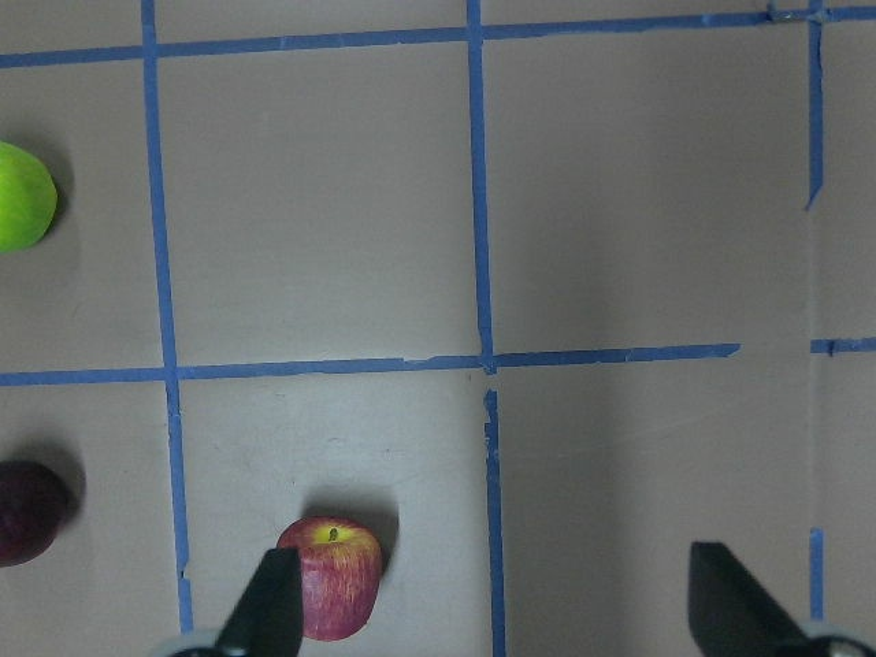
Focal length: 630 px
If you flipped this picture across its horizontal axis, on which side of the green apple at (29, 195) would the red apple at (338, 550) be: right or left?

right

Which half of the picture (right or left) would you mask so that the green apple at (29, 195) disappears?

left

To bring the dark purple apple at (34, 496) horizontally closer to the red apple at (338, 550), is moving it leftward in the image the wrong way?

yes

